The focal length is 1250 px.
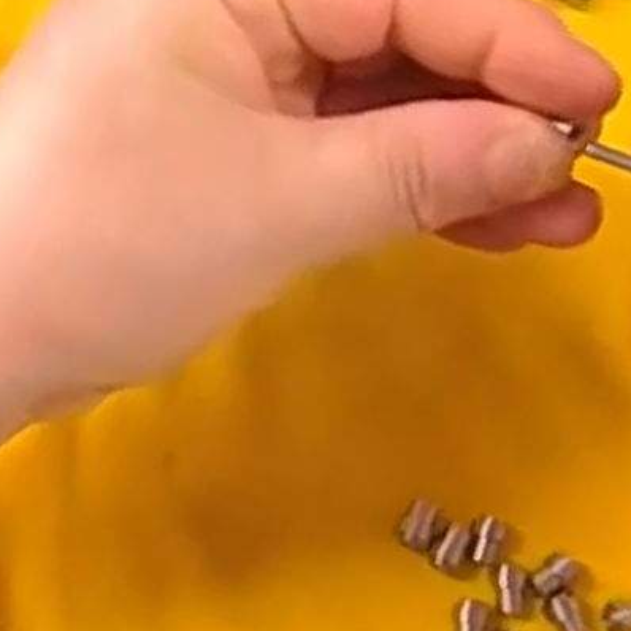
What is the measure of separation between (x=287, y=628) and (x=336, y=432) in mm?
43

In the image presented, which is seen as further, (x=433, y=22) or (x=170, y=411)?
(x=170, y=411)

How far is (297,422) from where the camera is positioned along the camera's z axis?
0.893 feet

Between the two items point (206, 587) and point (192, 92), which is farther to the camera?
point (206, 587)

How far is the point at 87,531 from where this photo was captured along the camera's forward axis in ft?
0.870

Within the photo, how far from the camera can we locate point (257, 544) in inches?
10.50

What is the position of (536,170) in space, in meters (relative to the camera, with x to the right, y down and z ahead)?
(0.035, -0.023, 0.199)

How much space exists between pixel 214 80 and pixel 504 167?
1.88 inches

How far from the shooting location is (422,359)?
0.899ft

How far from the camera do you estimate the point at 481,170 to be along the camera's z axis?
19.8 cm

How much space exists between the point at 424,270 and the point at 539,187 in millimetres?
77

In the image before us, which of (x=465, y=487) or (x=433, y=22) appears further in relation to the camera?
(x=465, y=487)

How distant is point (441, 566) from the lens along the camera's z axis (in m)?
0.265

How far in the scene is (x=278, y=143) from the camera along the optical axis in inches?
7.57

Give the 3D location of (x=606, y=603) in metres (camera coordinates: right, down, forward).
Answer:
(0.060, 0.060, 0.266)

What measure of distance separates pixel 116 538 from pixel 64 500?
0.045 ft

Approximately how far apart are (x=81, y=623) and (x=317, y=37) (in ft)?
0.447

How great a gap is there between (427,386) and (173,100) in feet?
0.357

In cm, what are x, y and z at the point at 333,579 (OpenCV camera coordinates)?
(0.4, 5.6, 26.5)

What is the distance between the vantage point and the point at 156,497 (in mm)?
268

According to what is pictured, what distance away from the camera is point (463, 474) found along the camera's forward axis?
271 millimetres
